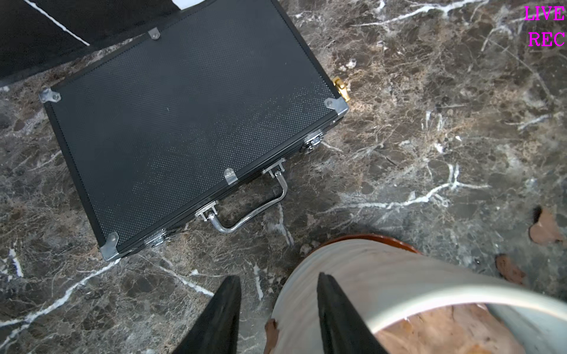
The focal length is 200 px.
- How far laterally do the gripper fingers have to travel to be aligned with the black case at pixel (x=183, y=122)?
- Left 105 millimetres.
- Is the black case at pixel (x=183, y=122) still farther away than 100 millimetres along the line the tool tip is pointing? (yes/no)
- Yes.
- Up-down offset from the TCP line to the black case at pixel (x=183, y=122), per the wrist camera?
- Up 34 millimetres.
